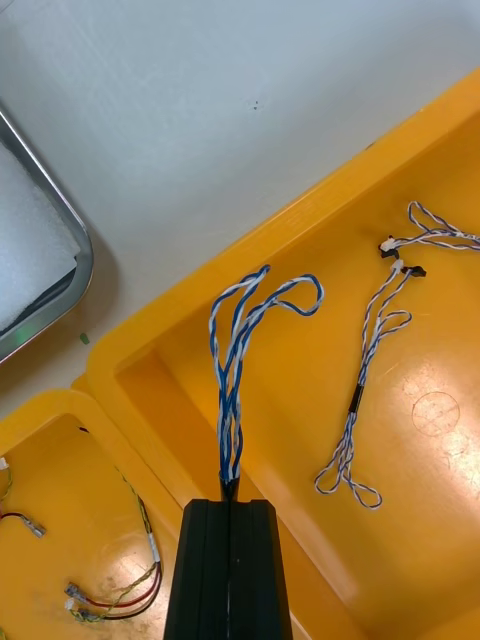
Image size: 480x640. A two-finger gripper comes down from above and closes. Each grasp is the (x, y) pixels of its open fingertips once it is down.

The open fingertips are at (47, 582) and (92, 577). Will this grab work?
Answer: No

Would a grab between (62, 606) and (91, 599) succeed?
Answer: Yes

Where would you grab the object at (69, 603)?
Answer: [[59, 607], [94, 599]]

